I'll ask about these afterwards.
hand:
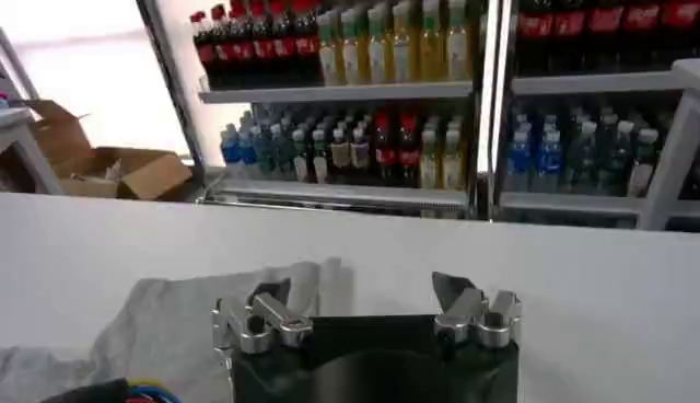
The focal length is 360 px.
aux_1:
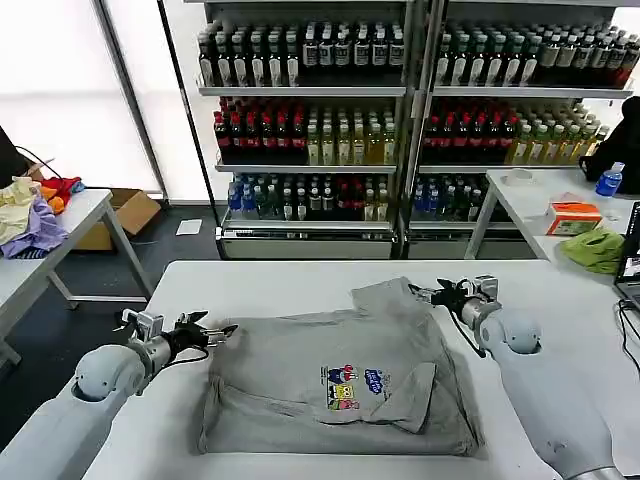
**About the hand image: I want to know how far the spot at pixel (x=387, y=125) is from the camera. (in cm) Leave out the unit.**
109.4

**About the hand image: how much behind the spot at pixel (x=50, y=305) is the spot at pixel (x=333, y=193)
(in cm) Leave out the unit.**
87.7

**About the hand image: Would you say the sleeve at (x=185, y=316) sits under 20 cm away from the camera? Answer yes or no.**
No.

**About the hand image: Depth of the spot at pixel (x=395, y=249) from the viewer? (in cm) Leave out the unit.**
30.9

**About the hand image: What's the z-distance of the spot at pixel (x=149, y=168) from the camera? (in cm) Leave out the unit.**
194.7

